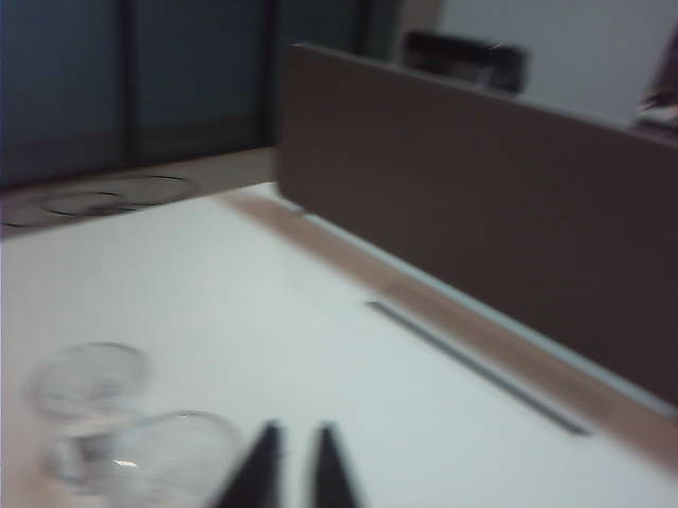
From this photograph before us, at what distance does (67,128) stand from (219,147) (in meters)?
0.847

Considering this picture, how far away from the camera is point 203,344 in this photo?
66.9cm

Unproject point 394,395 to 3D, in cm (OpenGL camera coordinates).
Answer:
(6.5, -18.8, -63.6)

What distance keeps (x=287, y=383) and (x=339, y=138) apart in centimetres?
47.9

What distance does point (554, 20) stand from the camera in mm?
2367

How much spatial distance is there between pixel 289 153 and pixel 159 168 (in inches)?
75.70

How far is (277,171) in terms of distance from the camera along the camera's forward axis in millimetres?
1063

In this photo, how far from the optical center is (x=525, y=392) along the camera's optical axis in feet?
2.227

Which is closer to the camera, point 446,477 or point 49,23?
point 446,477

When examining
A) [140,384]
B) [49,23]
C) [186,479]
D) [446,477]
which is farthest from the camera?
[49,23]

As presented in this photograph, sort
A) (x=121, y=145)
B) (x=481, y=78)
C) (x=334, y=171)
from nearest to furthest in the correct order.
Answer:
(x=334, y=171) → (x=481, y=78) → (x=121, y=145)

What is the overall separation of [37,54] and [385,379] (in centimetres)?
222.1

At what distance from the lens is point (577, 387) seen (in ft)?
2.308

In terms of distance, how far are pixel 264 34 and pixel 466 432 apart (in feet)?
8.953

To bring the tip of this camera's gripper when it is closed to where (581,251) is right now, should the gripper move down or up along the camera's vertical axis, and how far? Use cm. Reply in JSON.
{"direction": "up", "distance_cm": 3.9}

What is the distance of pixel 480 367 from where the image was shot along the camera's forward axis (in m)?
0.711

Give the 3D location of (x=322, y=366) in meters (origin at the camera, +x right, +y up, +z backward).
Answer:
(-0.031, -0.157, -0.662)

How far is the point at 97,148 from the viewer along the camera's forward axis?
2.427m

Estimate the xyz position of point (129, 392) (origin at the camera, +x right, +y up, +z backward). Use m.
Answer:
(-0.186, -0.121, -0.419)

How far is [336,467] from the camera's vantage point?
8.4 cm

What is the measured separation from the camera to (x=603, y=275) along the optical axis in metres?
0.671

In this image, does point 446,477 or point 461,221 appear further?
point 461,221

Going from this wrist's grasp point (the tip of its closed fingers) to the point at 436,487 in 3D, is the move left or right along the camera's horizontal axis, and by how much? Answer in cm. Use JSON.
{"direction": "right", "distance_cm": 10.9}

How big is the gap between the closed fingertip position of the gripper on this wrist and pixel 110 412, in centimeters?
37.6

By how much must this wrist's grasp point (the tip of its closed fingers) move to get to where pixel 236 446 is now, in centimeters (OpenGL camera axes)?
(-7.1, -10.6, -26.1)

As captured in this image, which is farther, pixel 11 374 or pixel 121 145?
pixel 121 145

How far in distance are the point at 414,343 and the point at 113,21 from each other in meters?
2.247
